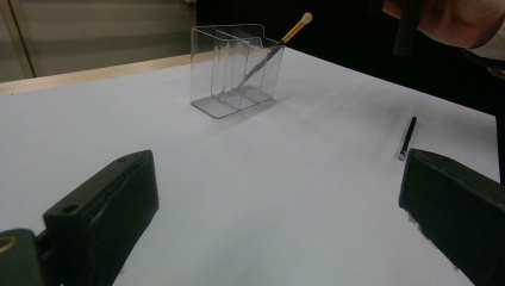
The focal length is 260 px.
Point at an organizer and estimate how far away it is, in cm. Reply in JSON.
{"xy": [236, 56], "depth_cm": 30.7}
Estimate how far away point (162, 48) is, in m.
1.708
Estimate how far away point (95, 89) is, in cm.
35.4
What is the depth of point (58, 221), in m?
0.056
